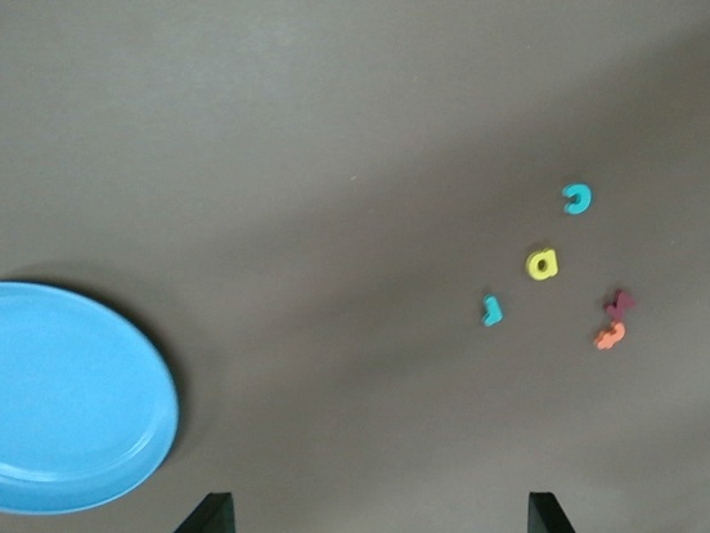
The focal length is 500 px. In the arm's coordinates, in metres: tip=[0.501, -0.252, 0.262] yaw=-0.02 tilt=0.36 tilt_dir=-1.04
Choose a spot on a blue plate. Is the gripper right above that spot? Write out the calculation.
Blue plate: pixel (89, 406)
Going straight down, the gripper lands at: (338, 269)
Error right in the picture ≈ -0.208 m
Error up in the picture ≈ -0.097 m
Picture right, in the arm's axes = (cos(yaw), sin(yaw)) = (cos(-0.02), sin(-0.02)) = (1.000, -0.020)
Picture up, in the arm's axes = (-sin(yaw), cos(yaw)) = (0.020, 1.000)
Move = error right × picture right + error up × picture up = -0.208 × (1.000, -0.020) + (-0.097) × (0.020, 1.000) = (-0.210, -0.093) m
Target = tip + move = (0.501, -0.252) + (-0.210, -0.093) = (0.291, -0.345) m
Distance to move = √((-0.210)² + (-0.093)²) = 0.230 m
Lined up (within 0.02 m)? 0.230 ≥ 0.02, so no
